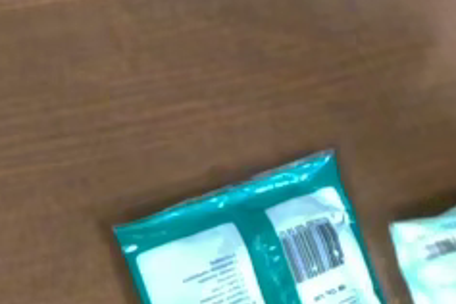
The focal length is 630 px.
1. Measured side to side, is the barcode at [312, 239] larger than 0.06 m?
no
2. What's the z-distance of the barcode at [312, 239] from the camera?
37 cm
